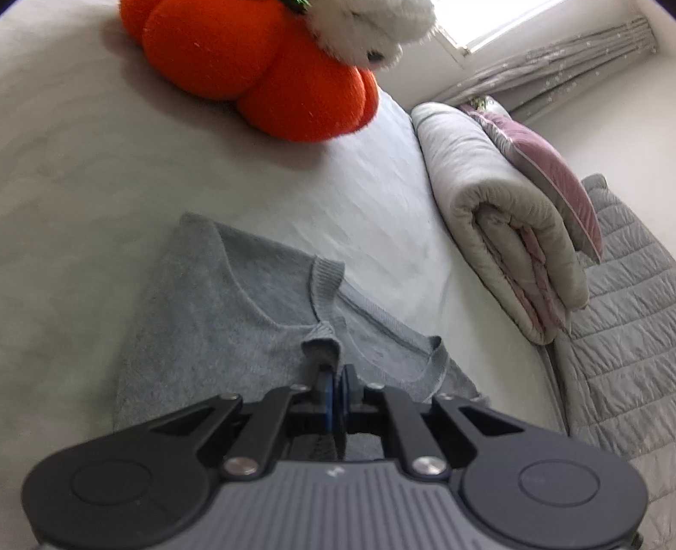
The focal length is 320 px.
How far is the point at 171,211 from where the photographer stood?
0.599ft

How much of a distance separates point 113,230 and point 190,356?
84 mm

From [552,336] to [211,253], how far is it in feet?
2.967

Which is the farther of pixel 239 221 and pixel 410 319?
pixel 410 319

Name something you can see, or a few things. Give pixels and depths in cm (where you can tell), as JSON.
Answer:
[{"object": "sweater", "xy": [236, 302], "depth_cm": 17.2}, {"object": "quilted grey cover", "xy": [623, 321]}, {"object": "rolled grey quilt", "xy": [502, 217], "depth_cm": 59.4}, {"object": "pink pillow", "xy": [549, 174], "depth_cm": 57.2}]

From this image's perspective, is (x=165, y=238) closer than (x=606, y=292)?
Yes

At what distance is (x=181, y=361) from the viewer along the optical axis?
13.5 centimetres

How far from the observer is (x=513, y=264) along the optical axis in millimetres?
644

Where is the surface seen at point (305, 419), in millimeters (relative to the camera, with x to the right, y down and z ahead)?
(-10, 46, 95)

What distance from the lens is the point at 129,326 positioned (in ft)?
0.432

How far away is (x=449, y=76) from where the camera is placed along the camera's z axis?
1.679 metres

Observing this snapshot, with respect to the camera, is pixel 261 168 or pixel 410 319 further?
pixel 410 319

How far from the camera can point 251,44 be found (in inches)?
8.54

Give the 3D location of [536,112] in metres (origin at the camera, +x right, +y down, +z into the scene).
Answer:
(1.244, -1.057, 1.566)

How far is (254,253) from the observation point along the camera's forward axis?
0.681ft

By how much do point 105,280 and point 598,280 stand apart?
121.2 cm

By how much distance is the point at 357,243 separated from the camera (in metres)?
0.336

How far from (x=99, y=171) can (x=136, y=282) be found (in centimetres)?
8.4
